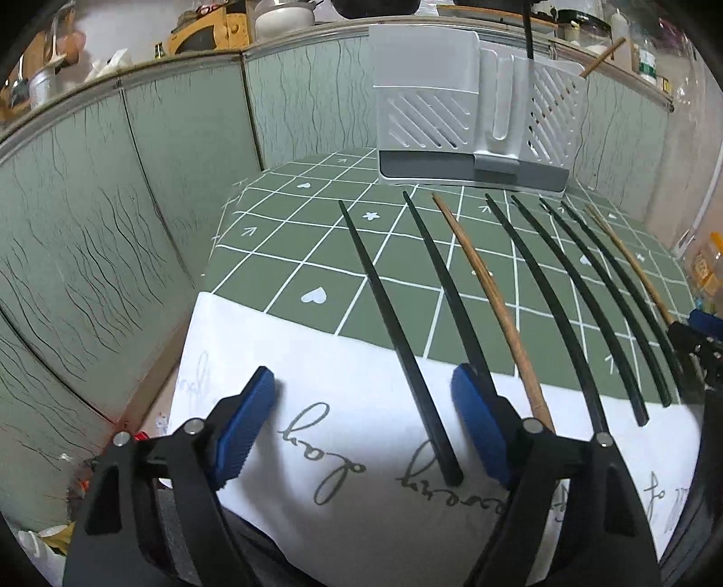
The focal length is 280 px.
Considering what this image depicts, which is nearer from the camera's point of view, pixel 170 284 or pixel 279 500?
pixel 279 500

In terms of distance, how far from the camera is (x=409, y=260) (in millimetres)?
188

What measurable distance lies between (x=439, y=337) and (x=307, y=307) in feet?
0.255

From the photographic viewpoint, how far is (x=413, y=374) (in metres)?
0.128

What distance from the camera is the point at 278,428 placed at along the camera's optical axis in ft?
0.359

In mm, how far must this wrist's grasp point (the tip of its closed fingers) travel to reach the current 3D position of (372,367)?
6

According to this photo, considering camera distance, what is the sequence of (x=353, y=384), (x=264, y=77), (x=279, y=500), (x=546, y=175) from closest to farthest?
(x=279, y=500), (x=353, y=384), (x=546, y=175), (x=264, y=77)

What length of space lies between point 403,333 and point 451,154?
21.6cm

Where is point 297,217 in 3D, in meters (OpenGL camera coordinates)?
(-0.060, 0.077, -0.245)

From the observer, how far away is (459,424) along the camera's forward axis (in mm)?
107

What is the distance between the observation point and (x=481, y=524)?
0.074m

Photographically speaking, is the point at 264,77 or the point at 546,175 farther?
the point at 264,77

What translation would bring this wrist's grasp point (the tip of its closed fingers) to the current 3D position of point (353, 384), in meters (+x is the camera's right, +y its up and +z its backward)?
(-0.004, -0.004, 0.004)

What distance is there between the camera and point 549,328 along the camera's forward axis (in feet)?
0.453

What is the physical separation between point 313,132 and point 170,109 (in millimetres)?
446

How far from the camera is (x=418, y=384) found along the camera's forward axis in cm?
12.4

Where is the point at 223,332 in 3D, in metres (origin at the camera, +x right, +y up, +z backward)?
(-0.084, -0.019, -0.153)

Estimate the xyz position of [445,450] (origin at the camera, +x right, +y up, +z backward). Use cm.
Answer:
(3.5, -6.2, -10.0)

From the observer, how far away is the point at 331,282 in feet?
0.582

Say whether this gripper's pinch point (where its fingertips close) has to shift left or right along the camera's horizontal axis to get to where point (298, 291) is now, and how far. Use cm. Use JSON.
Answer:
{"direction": "left", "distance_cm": 4.0}

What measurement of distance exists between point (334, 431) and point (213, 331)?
0.324 feet

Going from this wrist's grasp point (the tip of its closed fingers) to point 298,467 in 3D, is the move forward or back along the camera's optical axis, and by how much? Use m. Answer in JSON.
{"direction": "back", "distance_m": 0.034}

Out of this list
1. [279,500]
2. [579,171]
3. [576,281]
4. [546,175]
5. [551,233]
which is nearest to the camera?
[279,500]

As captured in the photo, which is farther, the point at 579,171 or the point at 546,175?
the point at 579,171

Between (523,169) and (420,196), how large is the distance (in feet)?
0.440

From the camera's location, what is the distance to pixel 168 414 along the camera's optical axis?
0.563 metres
